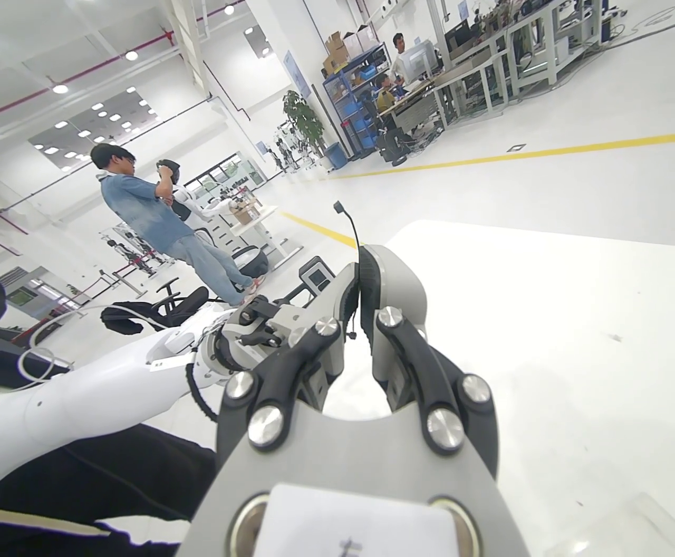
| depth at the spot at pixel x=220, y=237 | 122 inches |
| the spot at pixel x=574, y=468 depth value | 9 inches |
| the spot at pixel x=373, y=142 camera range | 184 inches |
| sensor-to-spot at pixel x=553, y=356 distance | 12 inches |
